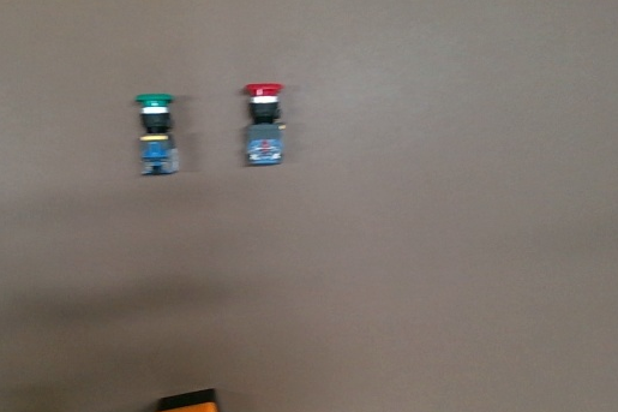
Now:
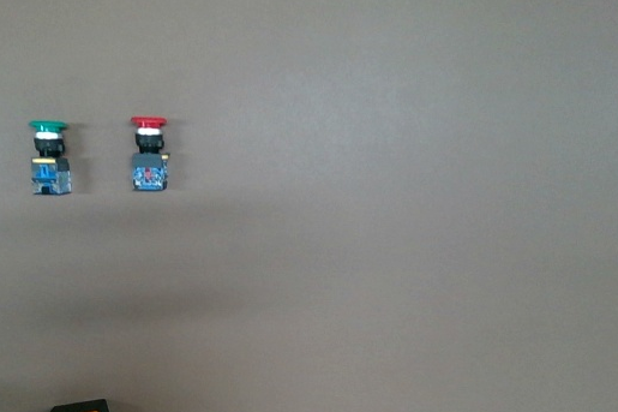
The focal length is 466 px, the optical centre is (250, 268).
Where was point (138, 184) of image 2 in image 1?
[253, 158]
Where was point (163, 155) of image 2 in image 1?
[280, 125]
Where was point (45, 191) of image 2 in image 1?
[154, 171]
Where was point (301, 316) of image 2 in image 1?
[424, 291]
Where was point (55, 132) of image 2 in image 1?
[162, 106]
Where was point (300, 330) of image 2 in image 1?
[423, 307]
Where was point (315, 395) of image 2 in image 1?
[436, 375]
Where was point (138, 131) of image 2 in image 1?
[253, 100]
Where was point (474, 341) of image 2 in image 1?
[610, 310]
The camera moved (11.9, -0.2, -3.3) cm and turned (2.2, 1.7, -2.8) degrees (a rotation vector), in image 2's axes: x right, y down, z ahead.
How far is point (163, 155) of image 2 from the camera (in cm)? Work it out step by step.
In image 1: (280, 125)
Lens distortion: small
Without the rotation = (280, 125) rotated by (-2.2, -1.7, 2.8) degrees = (272, 146)
Shift in x = 272 - 163 = 109 px
Pixels from centre = 272 - 250 = 22 px
Depth = (focal length * move right - pixels from centre * move ahead) / shift = (466 * 11.9 - 22 * (-3.3)) / 109 = (5545.4 - (-72.6)) / 109 = 5618 / 109 = 51.5 cm
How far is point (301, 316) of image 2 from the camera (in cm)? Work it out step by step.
In image 1: (424, 291)
Lens distortion: small
Without the rotation = (424, 291) rotated by (-2.2, -1.7, 2.8) degrees = (407, 317)
Shift in x = 407 - 301 = 106 px
Pixels from centre = 407 - 250 = 157 px
Depth = (focal length * move right - pixels from centre * move ahead) / shift = (466 * 11.9 - 157 * (-3.3)) / 106 = (5545.4 - (-518.1)) / 106 = 6063.5 / 106 = 57.2 cm
